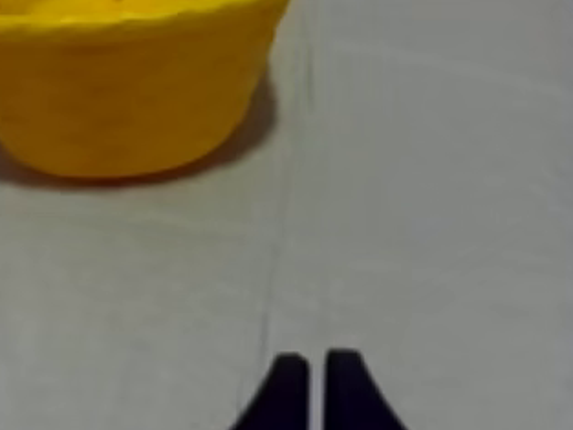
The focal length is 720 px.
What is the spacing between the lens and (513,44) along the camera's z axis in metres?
0.485

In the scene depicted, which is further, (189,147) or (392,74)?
(392,74)

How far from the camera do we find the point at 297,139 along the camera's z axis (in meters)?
0.392

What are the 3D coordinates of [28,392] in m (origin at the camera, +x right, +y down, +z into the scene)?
(-0.107, 0.072, 0.273)

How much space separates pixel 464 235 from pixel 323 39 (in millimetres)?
179

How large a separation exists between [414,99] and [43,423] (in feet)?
0.936

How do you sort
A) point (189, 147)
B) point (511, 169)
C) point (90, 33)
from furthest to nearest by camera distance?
point (511, 169) → point (189, 147) → point (90, 33)

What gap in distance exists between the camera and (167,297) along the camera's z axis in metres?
0.312

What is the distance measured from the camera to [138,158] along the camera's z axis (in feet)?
1.120

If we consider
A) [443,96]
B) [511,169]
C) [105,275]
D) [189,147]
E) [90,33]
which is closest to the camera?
[90,33]

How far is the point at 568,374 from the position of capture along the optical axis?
30.2 centimetres

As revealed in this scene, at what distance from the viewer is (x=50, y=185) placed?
13.79 inches

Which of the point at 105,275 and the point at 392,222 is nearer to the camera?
the point at 105,275

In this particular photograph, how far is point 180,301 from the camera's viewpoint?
31.2cm

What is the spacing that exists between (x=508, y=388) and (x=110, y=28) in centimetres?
22.5

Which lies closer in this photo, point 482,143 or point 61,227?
point 61,227

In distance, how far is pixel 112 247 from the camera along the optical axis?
1.077ft

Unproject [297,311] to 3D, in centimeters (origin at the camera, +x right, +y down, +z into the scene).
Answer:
(0.5, 4.3, 31.4)

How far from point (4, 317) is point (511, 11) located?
42.5cm

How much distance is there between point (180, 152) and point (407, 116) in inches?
5.63

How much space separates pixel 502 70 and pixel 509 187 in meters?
0.117

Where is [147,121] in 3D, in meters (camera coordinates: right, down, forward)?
(-0.064, -0.043, 0.321)

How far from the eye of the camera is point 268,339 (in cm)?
30.3
